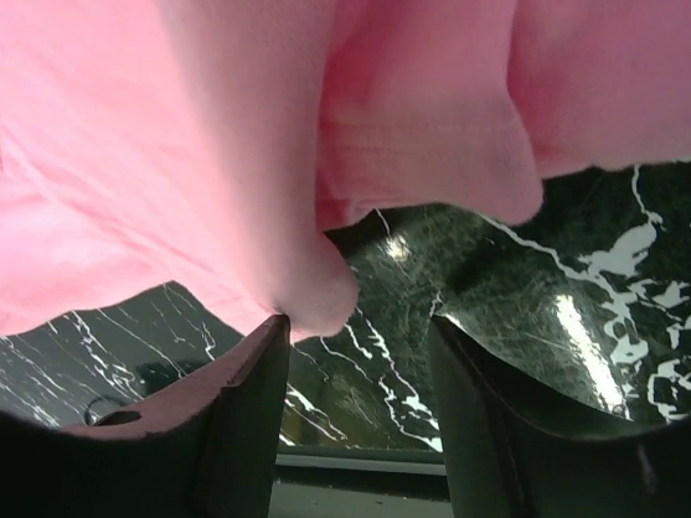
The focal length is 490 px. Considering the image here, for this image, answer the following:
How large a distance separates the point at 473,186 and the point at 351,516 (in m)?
0.277

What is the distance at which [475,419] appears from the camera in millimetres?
88

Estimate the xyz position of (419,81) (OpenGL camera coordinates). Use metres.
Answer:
(0.015, 0.036, -0.098)

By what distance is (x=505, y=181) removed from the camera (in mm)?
102

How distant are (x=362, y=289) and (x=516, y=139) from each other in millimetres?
84

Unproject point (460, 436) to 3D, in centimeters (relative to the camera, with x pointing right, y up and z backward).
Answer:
(2.4, -3.8, -10.2)

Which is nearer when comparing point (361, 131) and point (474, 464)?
point (474, 464)

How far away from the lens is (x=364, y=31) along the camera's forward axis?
99mm

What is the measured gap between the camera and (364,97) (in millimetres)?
106

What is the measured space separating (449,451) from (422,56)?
90mm

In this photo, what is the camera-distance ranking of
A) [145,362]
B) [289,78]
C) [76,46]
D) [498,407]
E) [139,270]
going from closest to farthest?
1. [498,407]
2. [289,78]
3. [76,46]
4. [139,270]
5. [145,362]

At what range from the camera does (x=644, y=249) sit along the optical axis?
113mm

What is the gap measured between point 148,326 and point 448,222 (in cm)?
19.0

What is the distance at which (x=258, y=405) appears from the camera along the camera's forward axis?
0.343ft

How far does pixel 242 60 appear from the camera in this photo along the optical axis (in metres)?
0.097

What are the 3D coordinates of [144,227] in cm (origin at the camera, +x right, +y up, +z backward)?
(-7.2, 1.1, -17.7)

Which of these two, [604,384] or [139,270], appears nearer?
[604,384]

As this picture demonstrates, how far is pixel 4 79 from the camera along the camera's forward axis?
0.164m

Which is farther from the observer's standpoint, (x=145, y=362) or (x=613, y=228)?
(x=145, y=362)

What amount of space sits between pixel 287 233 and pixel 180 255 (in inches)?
2.66

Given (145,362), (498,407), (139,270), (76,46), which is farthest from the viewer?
(145,362)

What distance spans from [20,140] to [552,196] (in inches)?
7.14

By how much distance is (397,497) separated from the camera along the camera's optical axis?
266mm
